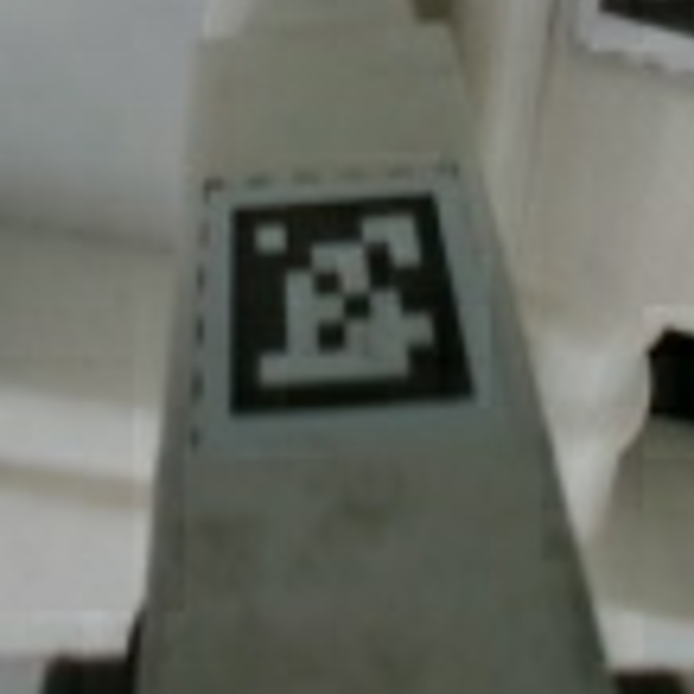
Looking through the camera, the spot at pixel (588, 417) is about 14 cm away.
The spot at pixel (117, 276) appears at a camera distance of 15 cm.
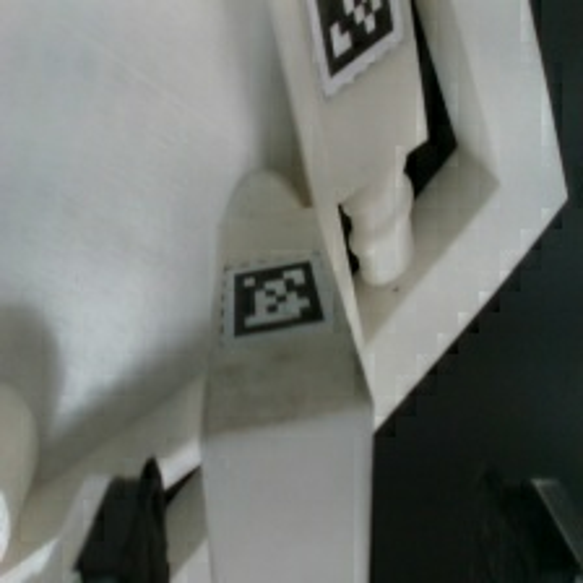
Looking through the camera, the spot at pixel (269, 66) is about 14 cm away.
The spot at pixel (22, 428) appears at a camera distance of 16 cm.
